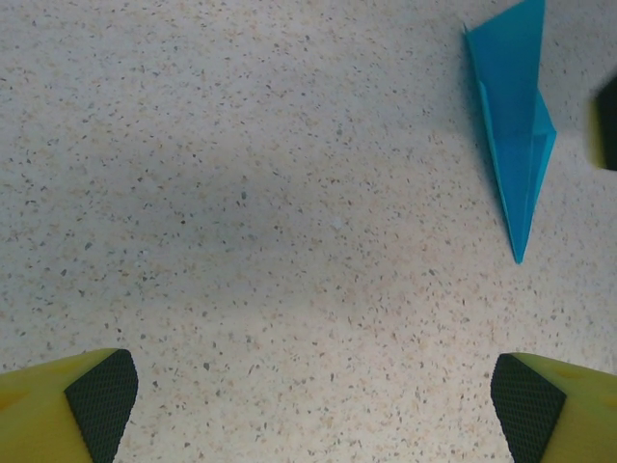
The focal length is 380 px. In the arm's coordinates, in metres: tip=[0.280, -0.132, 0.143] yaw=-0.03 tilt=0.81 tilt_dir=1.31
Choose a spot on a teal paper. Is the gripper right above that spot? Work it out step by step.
Teal paper: at (506, 43)
Spot straight below the gripper: (259, 359)
Error right in the picture ≈ 0.180 m
Error up in the picture ≈ 0.238 m
Picture right, in the arm's axes = (cos(yaw), sin(yaw)) = (cos(-0.03), sin(-0.03)) = (1.000, -0.030)
Picture up, in the arm's axes = (-sin(yaw), cos(yaw)) = (0.030, 1.000)
Move = error right × picture right + error up × picture up = 0.180 × (1.000, -0.030) + 0.238 × (0.030, 1.000) = (0.187, 0.233) m
Goal = tip + move = (0.280, -0.132) + (0.187, 0.233) = (0.467, 0.101) m
Length of the move = √(0.187² + 0.233²) = 0.299 m
Lined up (within 0.02 m)? 0.299 ≥ 0.02, so no
